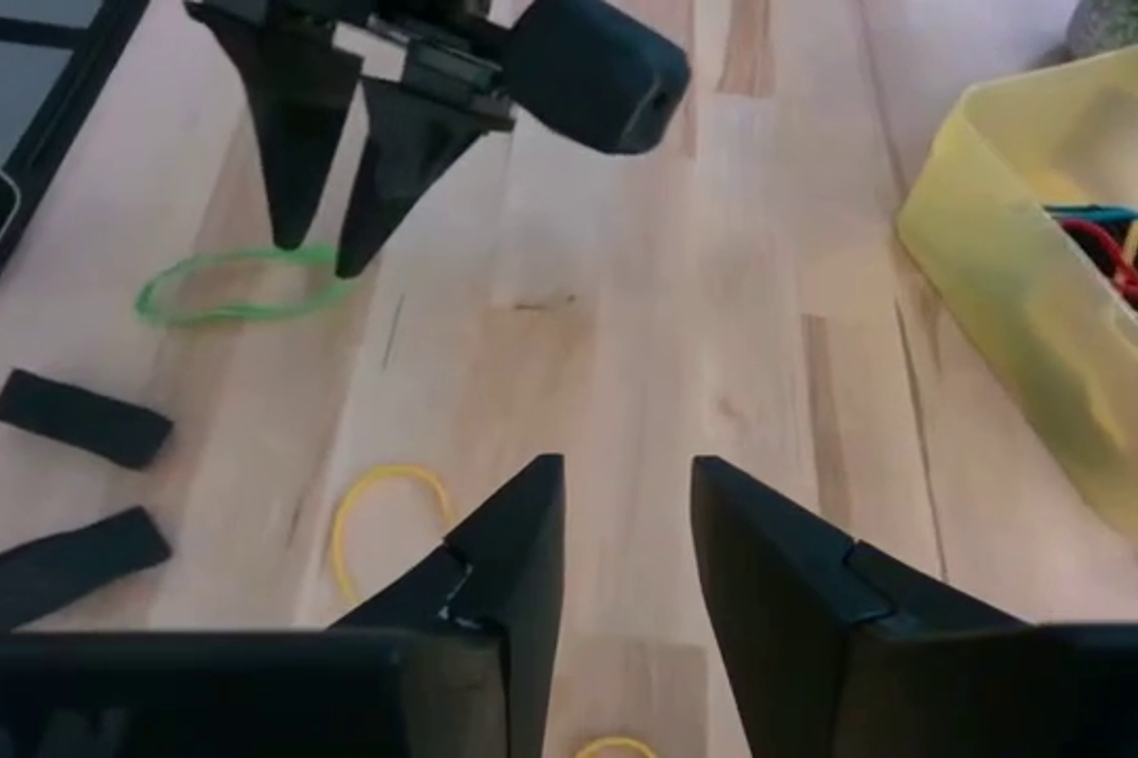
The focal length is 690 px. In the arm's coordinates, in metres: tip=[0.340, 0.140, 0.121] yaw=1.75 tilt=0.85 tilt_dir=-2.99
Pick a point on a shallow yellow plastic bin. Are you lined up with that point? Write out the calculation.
Shallow yellow plastic bin: pixel (1113, 129)
Going straight down, the gripper lands at: (593, 620)
Error right in the image ≈ 0.245 m
Error up in the image ≈ 0.217 m
Image right, in the arm's axes = (cos(yaw), sin(yaw)) = (cos(1.75), sin(1.75)) = (-0.178, 0.984)
Image up, in the arm's axes = (-sin(yaw), cos(yaw)) = (-0.984, -0.178)
Move = error right * image right + error up * image up = 0.245 * (-0.178, 0.984) + 0.217 * (-0.984, -0.178) = (-0.257, 0.202) m
Goal = tip + move = (0.340, 0.140) + (-0.257, 0.202) = (0.083, 0.342) m
Distance to move = sqrt((-0.257)^2 + 0.202^2) = 0.327 m
Lined up (within 0.02 m)? 0.327 >= 0.02, so no
